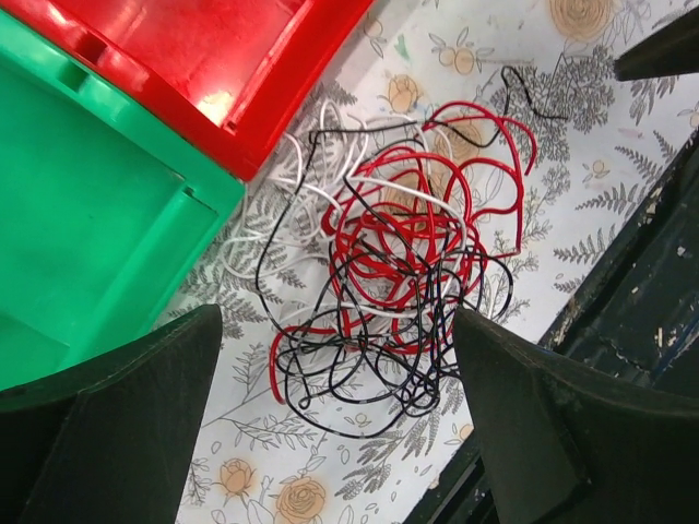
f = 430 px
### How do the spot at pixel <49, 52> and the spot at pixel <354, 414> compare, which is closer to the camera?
the spot at pixel <49, 52>

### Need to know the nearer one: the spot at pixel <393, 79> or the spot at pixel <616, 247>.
the spot at pixel <393, 79>

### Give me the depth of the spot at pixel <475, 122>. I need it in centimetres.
23.1 cm

